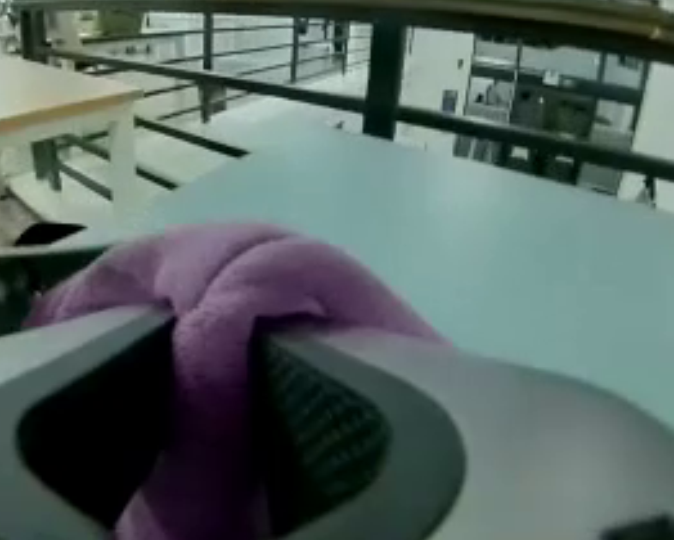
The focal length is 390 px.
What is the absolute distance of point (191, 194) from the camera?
427mm

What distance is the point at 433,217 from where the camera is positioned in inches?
18.35

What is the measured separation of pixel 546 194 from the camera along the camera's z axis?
55.1cm

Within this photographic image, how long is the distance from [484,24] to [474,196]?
0.306 metres

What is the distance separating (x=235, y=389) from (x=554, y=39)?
0.702 metres

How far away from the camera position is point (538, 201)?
53.1 cm

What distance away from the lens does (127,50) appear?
172.0 cm

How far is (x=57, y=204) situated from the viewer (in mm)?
1387

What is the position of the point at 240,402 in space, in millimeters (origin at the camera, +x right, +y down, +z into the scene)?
(-24, 36, 107)

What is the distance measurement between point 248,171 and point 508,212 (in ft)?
1.089

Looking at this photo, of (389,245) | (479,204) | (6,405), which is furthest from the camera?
(479,204)

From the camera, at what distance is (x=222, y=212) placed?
1.343 ft

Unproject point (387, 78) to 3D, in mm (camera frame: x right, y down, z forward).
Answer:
(112, -352, 700)

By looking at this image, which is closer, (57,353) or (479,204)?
(57,353)

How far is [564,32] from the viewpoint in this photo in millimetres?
535

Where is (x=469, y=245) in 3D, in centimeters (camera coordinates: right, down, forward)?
(13.7, -2.1, 42.5)

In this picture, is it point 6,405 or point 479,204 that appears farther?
point 479,204

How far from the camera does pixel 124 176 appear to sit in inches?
35.58

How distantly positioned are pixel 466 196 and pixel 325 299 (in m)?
0.457

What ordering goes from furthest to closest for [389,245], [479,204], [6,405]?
1. [479,204]
2. [389,245]
3. [6,405]

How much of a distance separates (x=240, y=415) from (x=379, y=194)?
16.37 inches

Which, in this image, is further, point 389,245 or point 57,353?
point 389,245

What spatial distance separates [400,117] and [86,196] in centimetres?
142.8
